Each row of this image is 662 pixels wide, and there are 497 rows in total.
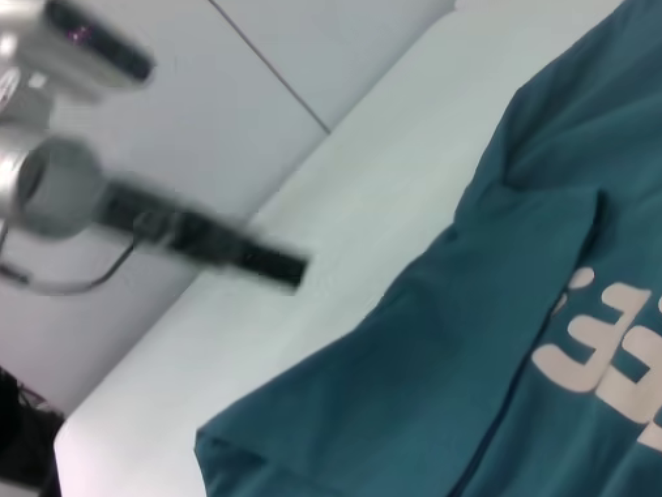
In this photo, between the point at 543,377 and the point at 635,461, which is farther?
the point at 543,377

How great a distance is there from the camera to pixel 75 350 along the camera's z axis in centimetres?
81.9

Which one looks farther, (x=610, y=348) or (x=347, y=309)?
(x=347, y=309)

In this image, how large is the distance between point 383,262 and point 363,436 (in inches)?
6.99

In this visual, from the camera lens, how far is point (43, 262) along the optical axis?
791 mm

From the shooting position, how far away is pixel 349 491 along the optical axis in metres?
0.375

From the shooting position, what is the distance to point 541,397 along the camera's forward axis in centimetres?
33.3

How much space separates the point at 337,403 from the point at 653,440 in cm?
18.4

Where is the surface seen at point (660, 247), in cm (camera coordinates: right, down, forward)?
(14.4, -0.1, 34.4)

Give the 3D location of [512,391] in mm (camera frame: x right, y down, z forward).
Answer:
(81, 64, 352)

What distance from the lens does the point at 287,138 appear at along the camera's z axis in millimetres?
872

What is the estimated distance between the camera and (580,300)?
0.360 meters

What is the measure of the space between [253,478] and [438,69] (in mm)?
464

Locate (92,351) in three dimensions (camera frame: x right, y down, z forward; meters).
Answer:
(-0.245, 0.106, 0.826)

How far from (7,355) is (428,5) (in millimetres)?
589

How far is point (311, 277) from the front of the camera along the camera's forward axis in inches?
24.65

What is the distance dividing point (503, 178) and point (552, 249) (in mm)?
90

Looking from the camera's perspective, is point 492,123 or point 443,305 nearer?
point 443,305

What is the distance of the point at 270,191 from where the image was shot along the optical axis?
0.867m

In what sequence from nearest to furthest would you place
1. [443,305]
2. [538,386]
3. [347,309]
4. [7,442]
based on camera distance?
[538,386], [443,305], [347,309], [7,442]

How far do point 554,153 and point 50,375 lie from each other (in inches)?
22.61

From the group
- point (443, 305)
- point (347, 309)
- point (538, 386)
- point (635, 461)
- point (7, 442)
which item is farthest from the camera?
point (7, 442)

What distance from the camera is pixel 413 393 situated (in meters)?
0.395
